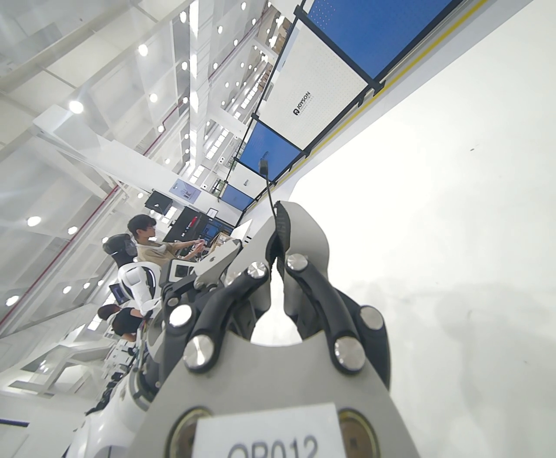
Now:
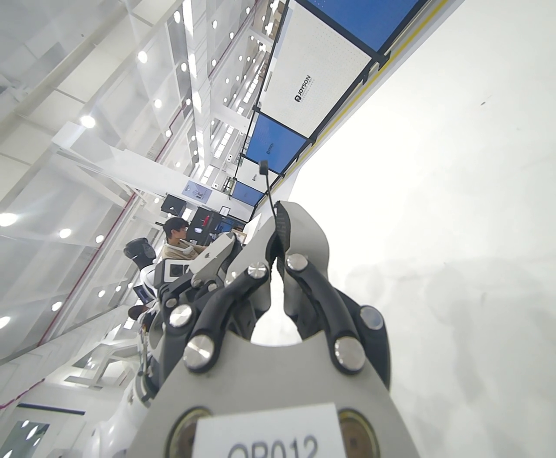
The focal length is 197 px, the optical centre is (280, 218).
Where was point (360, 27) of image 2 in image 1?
[359, 55]
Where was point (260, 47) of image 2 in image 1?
[262, 58]
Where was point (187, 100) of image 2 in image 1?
[184, 99]
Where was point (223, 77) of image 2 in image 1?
[223, 81]
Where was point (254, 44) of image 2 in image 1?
[257, 53]
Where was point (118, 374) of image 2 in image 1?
[74, 380]
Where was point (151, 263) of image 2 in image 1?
[131, 260]
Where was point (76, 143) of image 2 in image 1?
[60, 127]
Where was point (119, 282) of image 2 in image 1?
[88, 278]
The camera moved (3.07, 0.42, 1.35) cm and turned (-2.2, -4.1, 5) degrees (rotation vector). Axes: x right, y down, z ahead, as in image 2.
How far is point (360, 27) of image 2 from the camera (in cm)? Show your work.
In image 1: (359, 55)
Lens distortion: small
Without the rotation = (359, 55) rotated by (2.2, 4.1, -5) degrees = (363, 29)
Disparity in x = 363 − 360 = 3 px, too small to triangulate
Depth ≈ 176.9 cm
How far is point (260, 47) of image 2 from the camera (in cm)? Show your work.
In image 1: (262, 58)
Lens distortion: small
Without the rotation = (262, 58) rotated by (2.2, 4.1, -5) degrees = (261, 48)
Disparity in x = 261 − 260 = 1 px, too small to triangulate
Depth ≈ 603.3 cm
